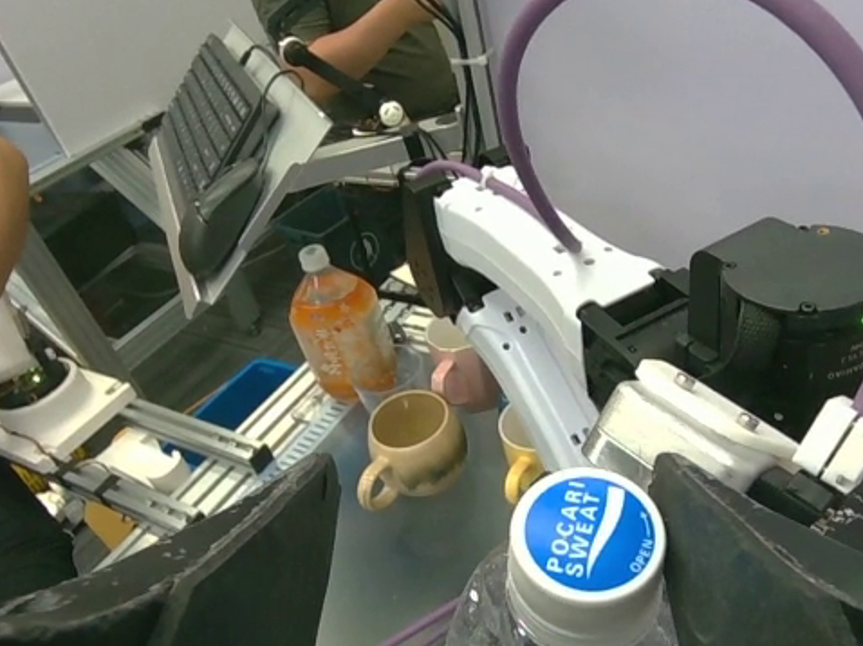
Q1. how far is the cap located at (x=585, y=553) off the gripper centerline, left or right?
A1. 1.8 cm right.

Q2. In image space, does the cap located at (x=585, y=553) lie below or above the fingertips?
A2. Below.

